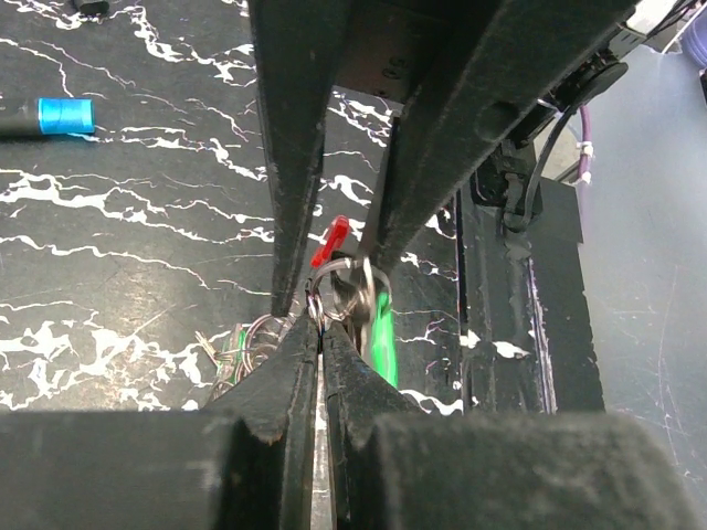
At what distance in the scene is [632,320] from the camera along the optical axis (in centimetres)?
43.4

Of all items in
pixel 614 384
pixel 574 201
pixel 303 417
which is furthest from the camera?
pixel 574 201

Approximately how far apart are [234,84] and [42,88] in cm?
14.1

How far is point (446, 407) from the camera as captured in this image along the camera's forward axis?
0.338 meters

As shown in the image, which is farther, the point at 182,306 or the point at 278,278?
the point at 182,306

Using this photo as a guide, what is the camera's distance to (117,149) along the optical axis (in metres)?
0.330

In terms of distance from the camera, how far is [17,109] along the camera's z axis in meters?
0.299

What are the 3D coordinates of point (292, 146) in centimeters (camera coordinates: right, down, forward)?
(-1.4, -2.8, 11.0)

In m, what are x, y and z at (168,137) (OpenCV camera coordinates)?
(-0.137, -0.095, 0.347)

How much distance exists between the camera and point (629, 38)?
0.350 m

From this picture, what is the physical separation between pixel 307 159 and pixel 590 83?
1.094ft

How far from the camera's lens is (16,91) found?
0.321 meters

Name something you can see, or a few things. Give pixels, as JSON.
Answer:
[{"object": "keyring", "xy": [345, 289]}]

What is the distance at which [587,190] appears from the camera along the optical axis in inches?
19.12

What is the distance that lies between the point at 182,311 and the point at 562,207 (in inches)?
14.05

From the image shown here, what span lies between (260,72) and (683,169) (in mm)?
610

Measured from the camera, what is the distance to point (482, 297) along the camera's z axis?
15.35 inches

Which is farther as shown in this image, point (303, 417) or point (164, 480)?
point (303, 417)
